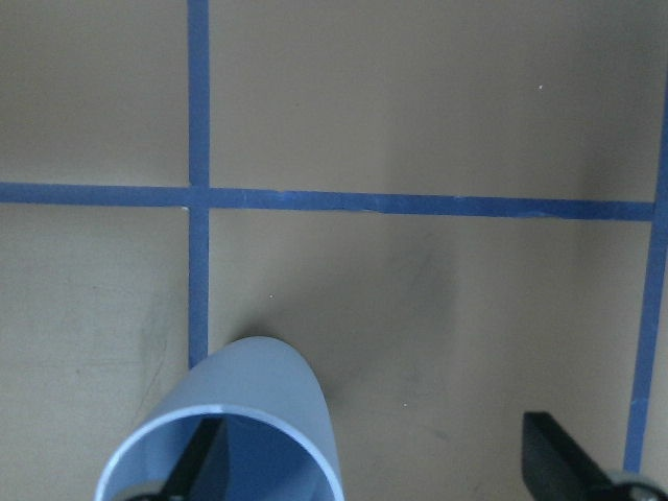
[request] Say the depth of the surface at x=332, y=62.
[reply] Roughly 23.2 centimeters
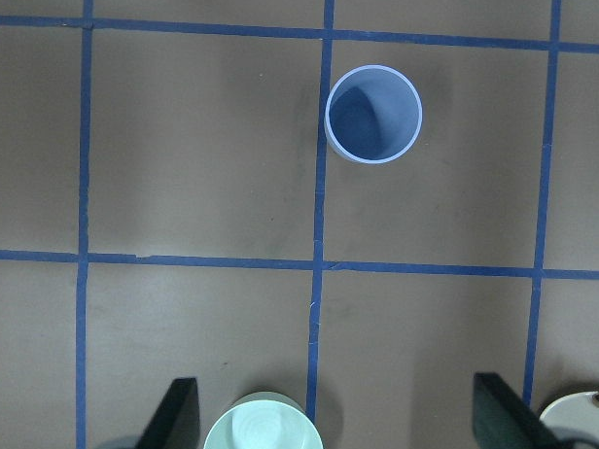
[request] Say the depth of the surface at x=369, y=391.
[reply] Roughly 48.6 centimeters
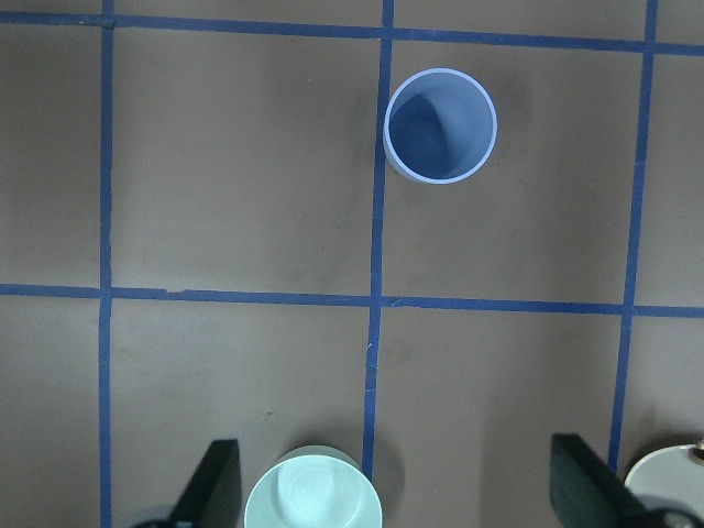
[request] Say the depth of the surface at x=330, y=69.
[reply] Roughly 44.7 centimeters
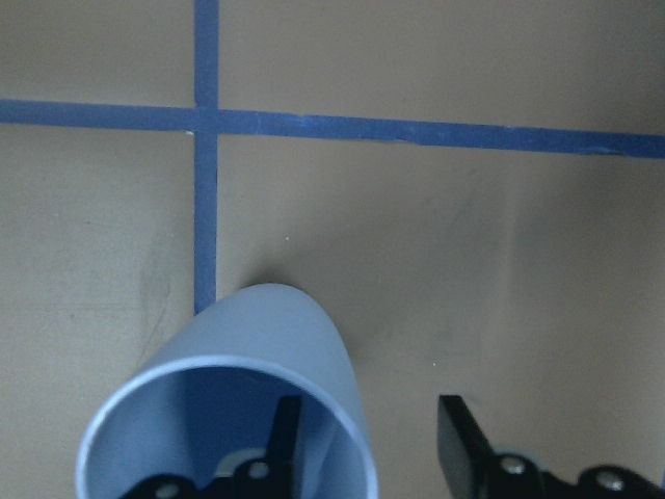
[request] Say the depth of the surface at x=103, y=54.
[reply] Roughly 19.9 centimeters
